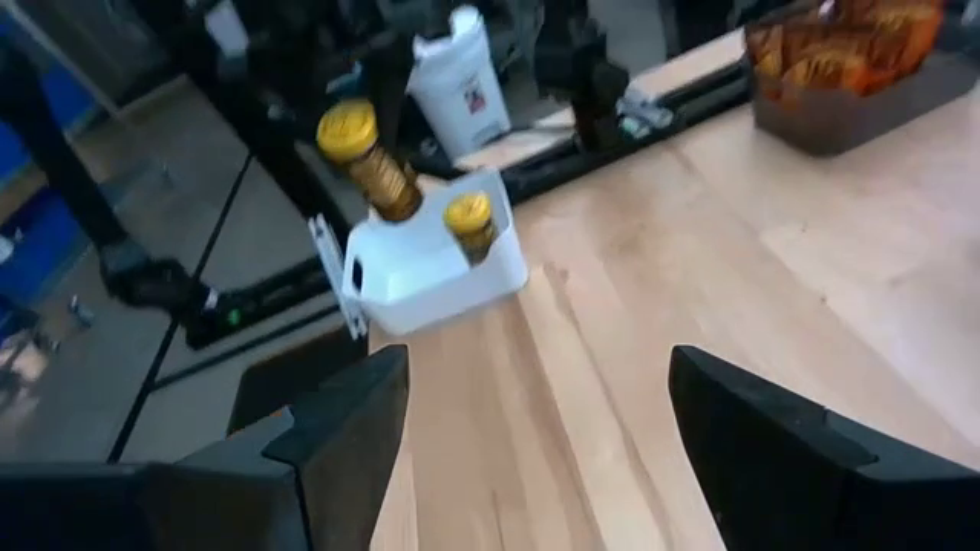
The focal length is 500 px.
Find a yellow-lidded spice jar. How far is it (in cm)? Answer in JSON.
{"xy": [348, 144], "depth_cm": 37.1}
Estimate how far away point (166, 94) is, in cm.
515.7
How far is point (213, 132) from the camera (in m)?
4.62
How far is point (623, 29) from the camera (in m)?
2.88
